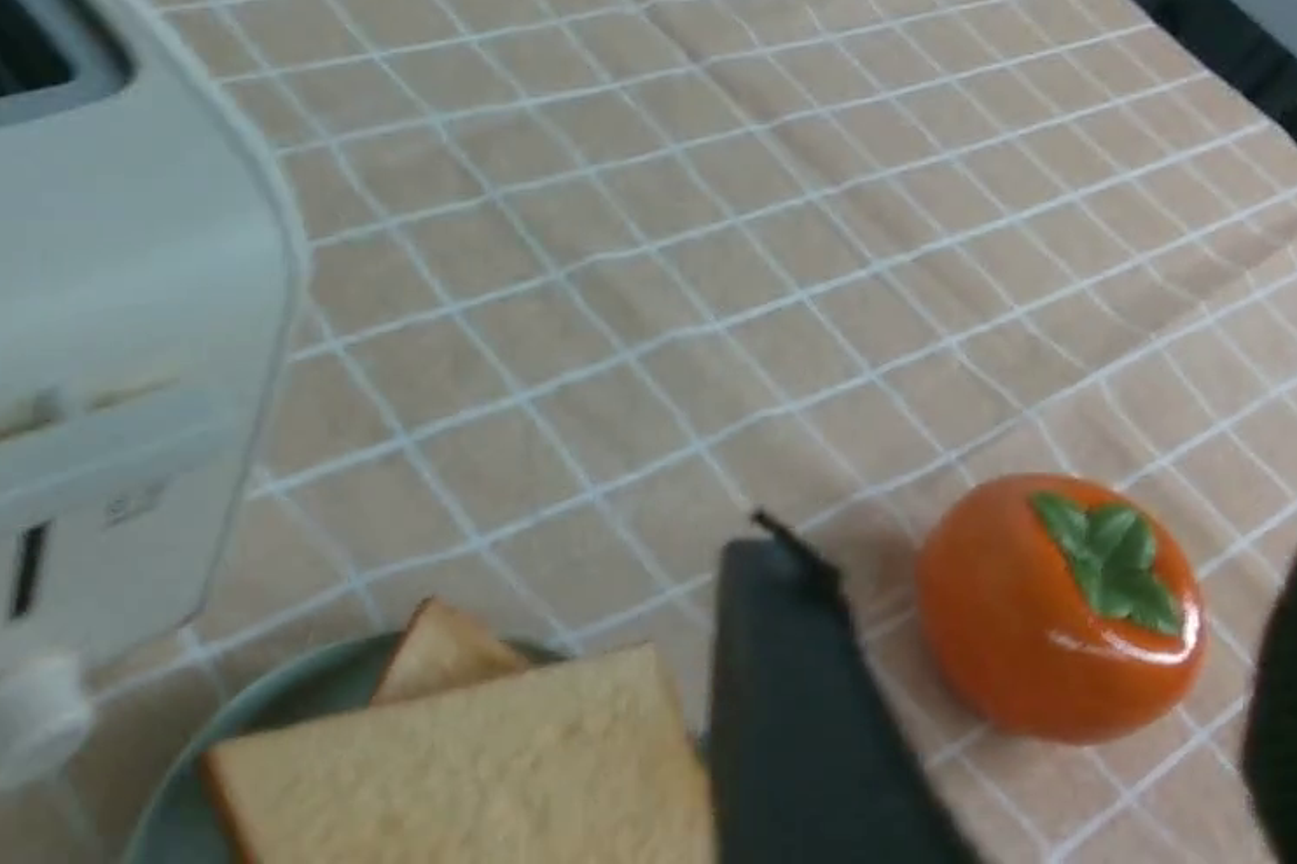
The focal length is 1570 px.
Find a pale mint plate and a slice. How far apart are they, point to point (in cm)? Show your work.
Pale mint plate: pixel (327, 682), depth ≈ 39.8 cm
Slice: pixel (451, 651), depth ≈ 38.8 cm
Gap across the image ≈ 3.3 cm
Depth gap = 39.8 − 38.8 = 1.0 cm
Distance = √(gap across the image² + depth gap²) = √(3.3² + 1.0²) = 3.4 cm
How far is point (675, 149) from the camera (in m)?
0.631
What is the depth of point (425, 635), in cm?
38.9
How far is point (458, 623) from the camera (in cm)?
39.5
